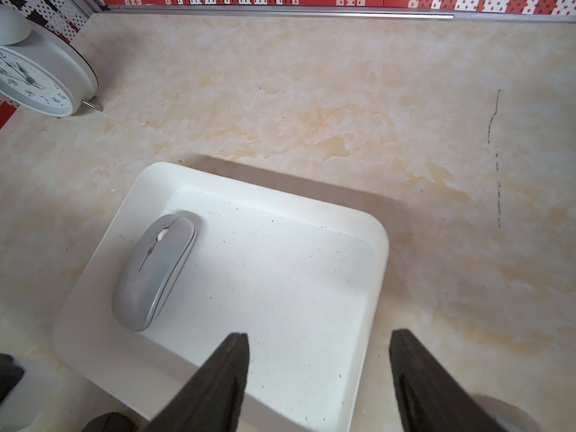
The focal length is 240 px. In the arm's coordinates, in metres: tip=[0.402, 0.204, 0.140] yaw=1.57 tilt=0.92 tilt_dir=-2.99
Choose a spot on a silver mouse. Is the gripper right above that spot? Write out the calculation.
Silver mouse: pixel (154, 269)
Going straight down, the gripper lands at: (343, 343)
Error right in the image ≈ -0.179 m
Error up in the image ≈ 0.058 m
Image right, in the arm's axes = (cos(yaw), sin(yaw)) = (cos(1.57), sin(1.57)) = (0.001, 1.000)
Image up, in the arm's axes = (-sin(yaw), cos(yaw)) = (-1.000, 0.001)
Move = error right * image right + error up * image up = -0.179 * (0.001, 1.000) + 0.058 * (-1.000, 0.001) = (-0.058, -0.179) m
Target = tip + move = (0.402, 0.204) + (-0.058, -0.179) = (0.344, 0.025) m
Length of the move = sqrt((-0.058)^2 + (-0.179)^2) = 0.188 m
Lined up (within 0.02 m)? 0.188 >= 0.02, so no
